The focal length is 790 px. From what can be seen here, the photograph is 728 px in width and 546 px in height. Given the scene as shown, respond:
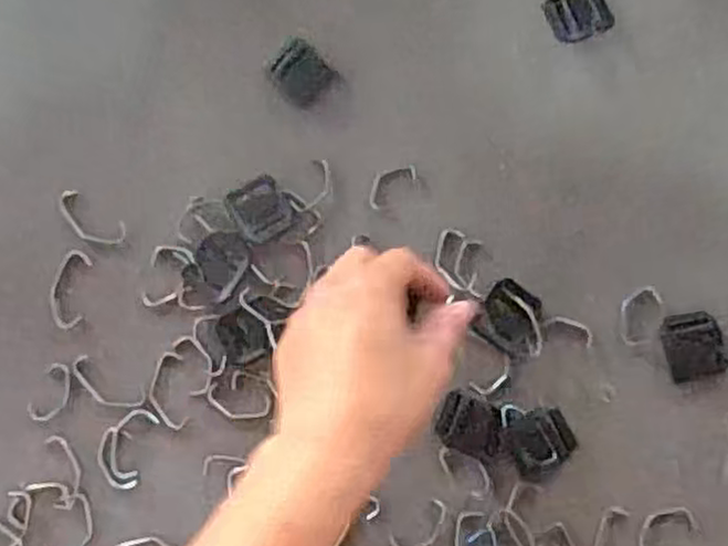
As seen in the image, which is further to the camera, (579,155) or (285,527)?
(579,155)

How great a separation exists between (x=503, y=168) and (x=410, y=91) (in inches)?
2.68

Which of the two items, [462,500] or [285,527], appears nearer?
[285,527]

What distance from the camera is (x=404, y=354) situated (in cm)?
32.9

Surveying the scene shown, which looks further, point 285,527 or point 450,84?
point 450,84

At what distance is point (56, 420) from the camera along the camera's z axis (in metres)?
0.424

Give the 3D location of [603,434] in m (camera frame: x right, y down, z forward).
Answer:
(0.126, 0.085, 0.421)

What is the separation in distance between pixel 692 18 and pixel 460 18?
12.9cm

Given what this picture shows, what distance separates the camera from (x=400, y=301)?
350mm

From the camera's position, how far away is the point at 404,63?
1.473 feet

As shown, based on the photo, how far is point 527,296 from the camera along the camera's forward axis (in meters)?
0.425

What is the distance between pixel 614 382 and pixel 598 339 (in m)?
0.024

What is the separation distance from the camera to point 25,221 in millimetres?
439

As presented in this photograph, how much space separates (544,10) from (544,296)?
0.164 metres

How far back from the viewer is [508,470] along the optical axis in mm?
417

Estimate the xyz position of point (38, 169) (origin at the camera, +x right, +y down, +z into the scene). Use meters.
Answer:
(-0.186, -0.059, 0.446)

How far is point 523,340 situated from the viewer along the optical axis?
16.64 inches

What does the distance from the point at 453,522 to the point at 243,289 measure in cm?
16.6

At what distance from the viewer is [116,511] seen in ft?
1.367

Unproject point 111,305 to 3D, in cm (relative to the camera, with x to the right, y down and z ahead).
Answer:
(-13.9, 1.8, 43.0)
